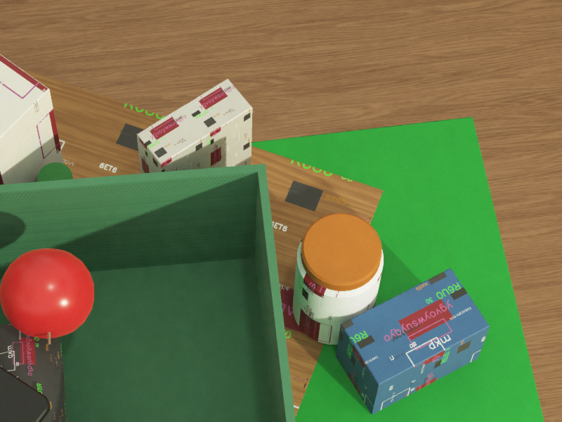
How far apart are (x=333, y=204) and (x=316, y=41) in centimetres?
122.6

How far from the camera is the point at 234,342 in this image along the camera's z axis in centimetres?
145.0

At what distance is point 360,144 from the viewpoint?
155.4 cm

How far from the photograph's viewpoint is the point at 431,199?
1.528 m

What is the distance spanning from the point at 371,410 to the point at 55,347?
0.286m

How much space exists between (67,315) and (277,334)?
173 millimetres

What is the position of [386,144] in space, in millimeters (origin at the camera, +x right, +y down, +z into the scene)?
(103, -65, 1554)

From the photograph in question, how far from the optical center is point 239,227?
4.694ft

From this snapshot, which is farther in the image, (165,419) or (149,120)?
(149,120)

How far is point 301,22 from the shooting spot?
273.2cm

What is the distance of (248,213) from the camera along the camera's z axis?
1.408 m

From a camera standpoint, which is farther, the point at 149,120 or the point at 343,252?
the point at 149,120

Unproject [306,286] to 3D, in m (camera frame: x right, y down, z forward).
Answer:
(0.022, 0.065, 1.369)

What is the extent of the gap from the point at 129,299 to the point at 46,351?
0.485 ft

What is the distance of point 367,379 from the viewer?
1386 millimetres

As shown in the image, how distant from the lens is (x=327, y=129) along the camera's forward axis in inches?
103.79

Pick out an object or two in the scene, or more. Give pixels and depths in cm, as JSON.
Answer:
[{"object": "box", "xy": [411, 340], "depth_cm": 137.9}]
